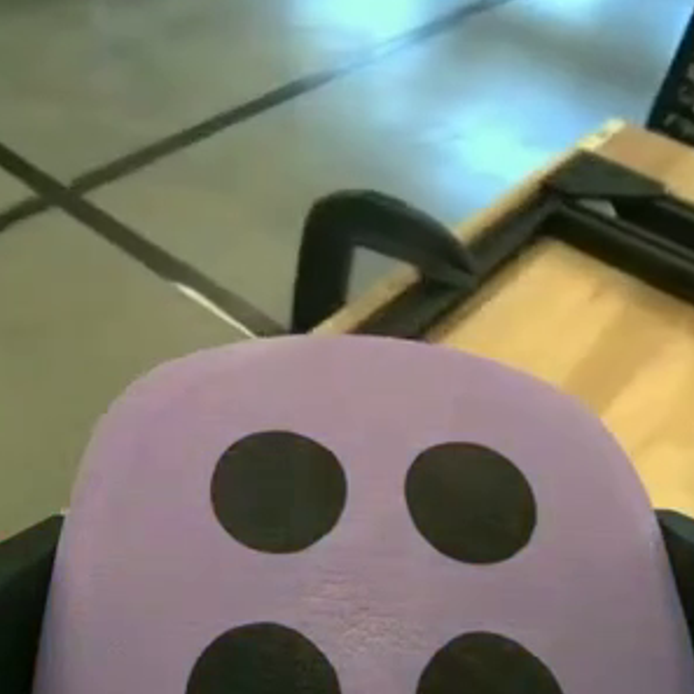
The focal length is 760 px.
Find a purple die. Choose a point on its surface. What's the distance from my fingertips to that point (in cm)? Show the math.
Where the fingertips would meet: at (369, 543), depth ≈ 11.0 cm
Purple die: at (365, 639), depth ≈ 8.4 cm
Forward = object depth − fingertip depth = 8.4 − 11.0 = -2.6 cm
Right of the fingertips ≈ -0.3 cm
Down from the fingertips ≈ 0.6 cm
Straight-line distance = √(forward² + right² + down²) = √((-2.6)² + (-0.3)² + 0.6²) = 2.7 cm
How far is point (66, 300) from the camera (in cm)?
170.9
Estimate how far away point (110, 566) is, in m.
0.086
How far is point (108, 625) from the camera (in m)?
0.082
